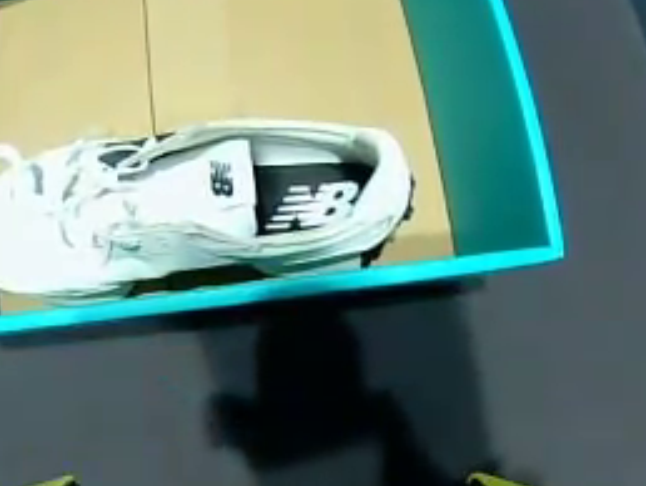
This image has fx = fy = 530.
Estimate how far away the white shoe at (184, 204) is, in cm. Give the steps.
Physical size ≈ 7.7 cm
Endpoints: (177, 131), (192, 270)
Size in pixels = √((192 − 177)² + (270 − 131)²) = 140 px
Distance = focal length × physical size ÷ size in pixels = 530 × 7.7 ÷ 140 = 29.1 cm
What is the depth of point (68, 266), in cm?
29.4
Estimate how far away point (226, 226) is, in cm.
27.1
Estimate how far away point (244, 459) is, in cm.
37.6
